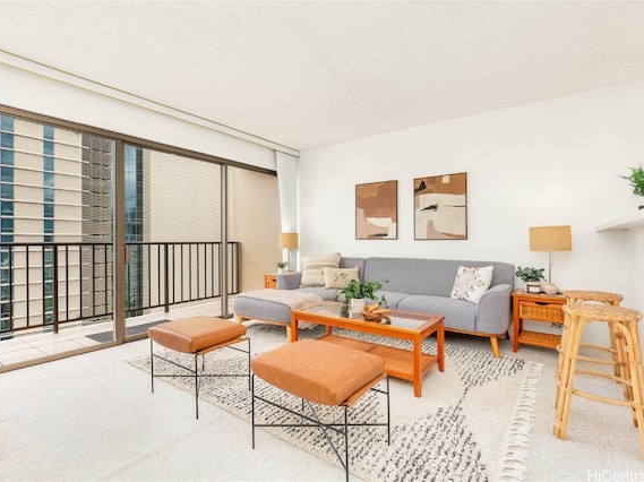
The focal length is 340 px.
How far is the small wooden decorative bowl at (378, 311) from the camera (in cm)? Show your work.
Endpoints: (362, 313), (390, 313)
Actual span ≈ 21.9 cm
Span in pixels = 390 − 362 = 28 px
Depth = focal length × actual span / span in pixels = 340 × 21.9 / 28 = 265.9 cm
